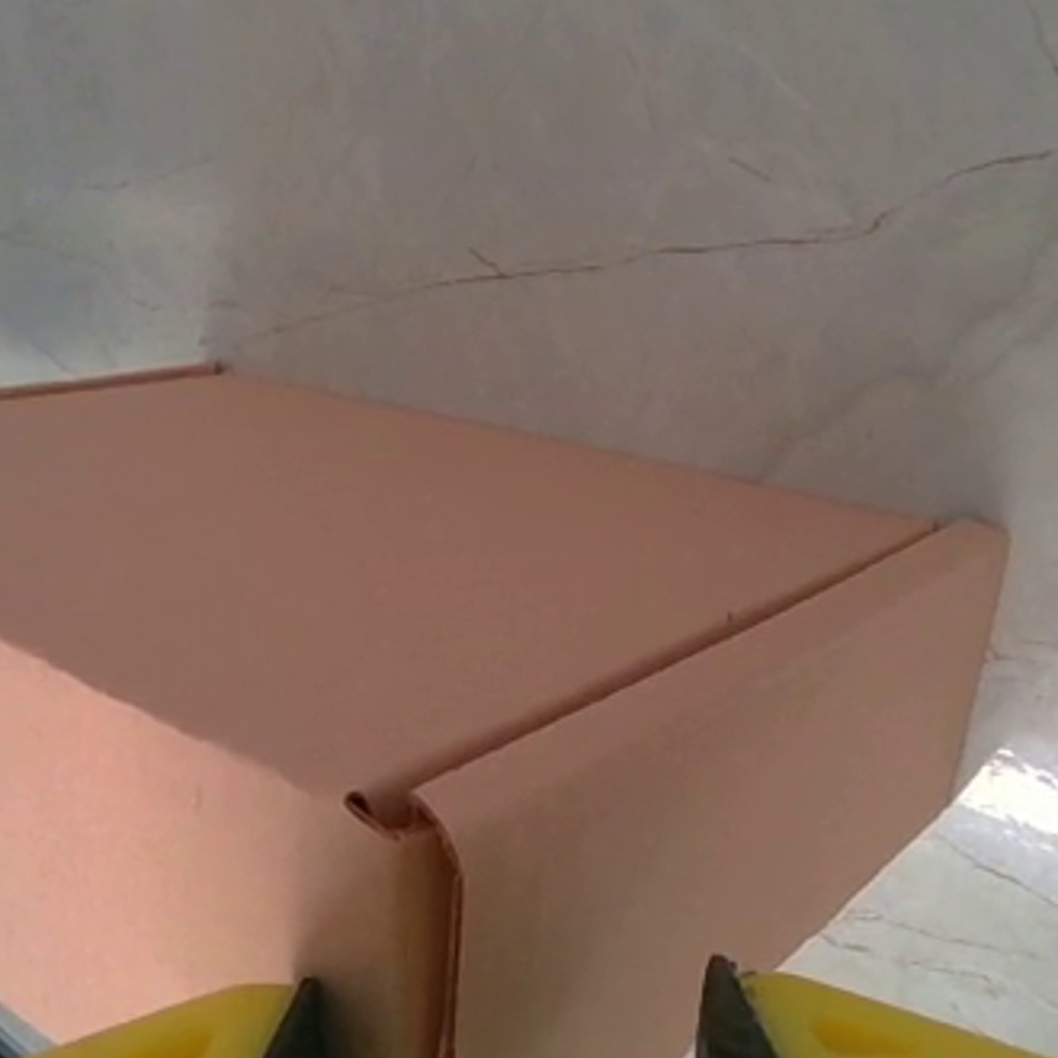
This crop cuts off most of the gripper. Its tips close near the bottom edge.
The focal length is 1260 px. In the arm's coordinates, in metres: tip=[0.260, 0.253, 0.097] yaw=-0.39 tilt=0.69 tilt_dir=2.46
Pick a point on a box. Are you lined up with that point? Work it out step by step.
Box: at (222, 594)
Where the gripper would land, going straight down: (562, 1002)
Offset right in the image ≈ -0.048 m
Offset up in the image ≈ 0.022 m
Image right, in the arm's axes = (cos(yaw), sin(yaw)) = (cos(-0.39), sin(-0.39)) = (0.925, -0.380)
Image up, in the arm's axes = (-sin(yaw), cos(yaw)) = (0.380, 0.925)
Move = offset right · image right + offset up · image up = -0.048 · (0.925, -0.380) + 0.022 · (0.380, 0.925) = (-0.036, 0.039) m
Goal = tip + move = (0.260, 0.253) + (-0.036, 0.039) = (0.224, 0.292) m
Distance to move = √((-0.036)² + 0.039²) = 0.053 m
Lined up (within 0.02 m)? 0.053 ≥ 0.02, so no
